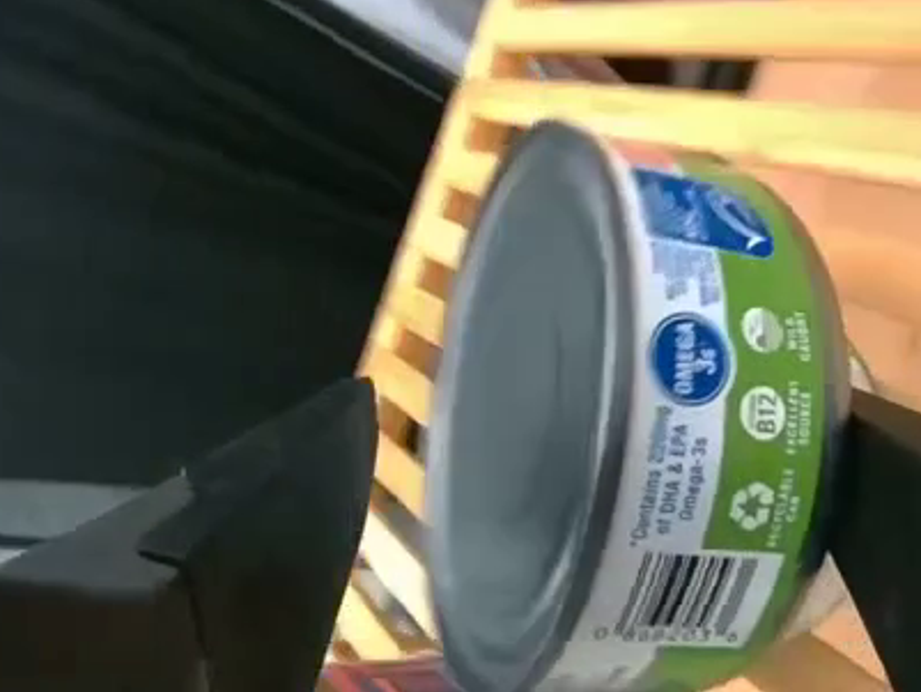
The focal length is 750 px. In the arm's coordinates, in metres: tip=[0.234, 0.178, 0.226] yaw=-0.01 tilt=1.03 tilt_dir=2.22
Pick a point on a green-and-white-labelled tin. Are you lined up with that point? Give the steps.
Green-and-white-labelled tin: at (621, 410)
Going straight down, the gripper lands at: (805, 470)
Gap right in the picture ≈ 0.017 m (measured in the arm's xy plane; from this camera angle, the point appears left of the landing spot)
Gap up in the picture ≈ -0.004 m
Picture right, in the arm's axes = (cos(yaw), sin(yaw)) = (cos(-0.01), sin(-0.01)) = (1.000, -0.010)
Picture up, in the arm's axes = (-sin(yaw), cos(yaw)) = (0.010, 1.000)
Move = gap right * picture right + gap up * picture up = 0.017 * (1.000, -0.010) + (-0.004) * (0.010, 1.000) = (0.017, -0.004) m
New position = tip + move = (0.234, 0.178) + (0.017, -0.004) = (0.251, 0.174) m
Distance to move = sqrt(0.017^2 + (-0.004)^2) = 0.017 m
Lined up (within 0.02 m)? 0.017 < 0.02, so yes
